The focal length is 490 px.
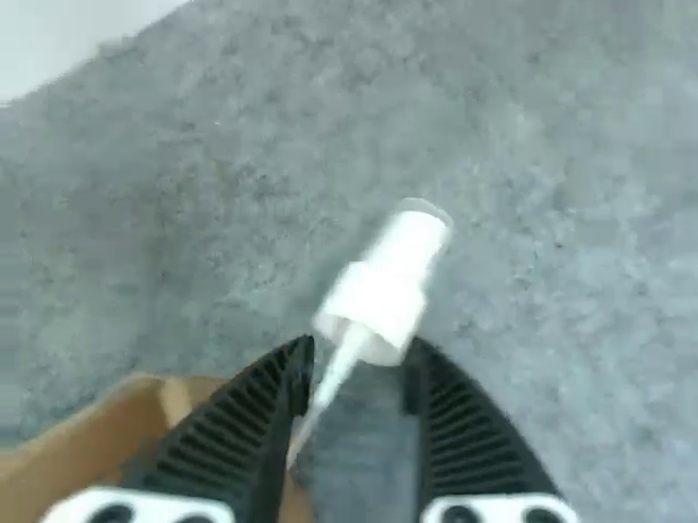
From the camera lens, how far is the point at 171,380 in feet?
0.365

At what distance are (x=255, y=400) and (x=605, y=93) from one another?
12.3 cm

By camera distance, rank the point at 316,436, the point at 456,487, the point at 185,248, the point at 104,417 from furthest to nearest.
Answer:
the point at 185,248 → the point at 316,436 → the point at 104,417 → the point at 456,487

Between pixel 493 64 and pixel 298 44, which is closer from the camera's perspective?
pixel 493 64

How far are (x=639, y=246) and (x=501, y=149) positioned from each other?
1.77 inches

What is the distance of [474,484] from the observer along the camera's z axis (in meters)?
0.083

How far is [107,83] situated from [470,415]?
18.6cm

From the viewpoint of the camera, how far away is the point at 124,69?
195 mm

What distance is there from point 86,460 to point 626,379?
13.9cm

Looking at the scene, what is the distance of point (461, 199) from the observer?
0.142 metres

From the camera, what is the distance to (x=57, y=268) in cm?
18.0

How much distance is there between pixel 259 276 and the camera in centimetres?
15.5

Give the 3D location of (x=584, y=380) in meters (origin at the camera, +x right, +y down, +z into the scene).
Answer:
(0.055, 0.029, 0.122)

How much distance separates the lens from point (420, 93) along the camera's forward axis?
15.5 cm

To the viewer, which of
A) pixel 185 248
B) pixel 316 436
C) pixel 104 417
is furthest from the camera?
pixel 185 248

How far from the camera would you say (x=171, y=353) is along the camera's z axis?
6.22 inches

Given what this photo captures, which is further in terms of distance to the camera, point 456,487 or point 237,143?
point 237,143

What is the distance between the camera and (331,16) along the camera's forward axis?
0.564 feet

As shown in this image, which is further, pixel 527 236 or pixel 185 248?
pixel 185 248

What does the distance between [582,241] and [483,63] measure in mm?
63

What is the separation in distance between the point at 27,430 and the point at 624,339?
188 mm

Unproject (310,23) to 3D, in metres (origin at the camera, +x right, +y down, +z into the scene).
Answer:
(-0.018, -0.084, 0.174)

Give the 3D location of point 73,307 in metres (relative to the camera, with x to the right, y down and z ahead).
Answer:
(-0.101, 0.016, 0.174)
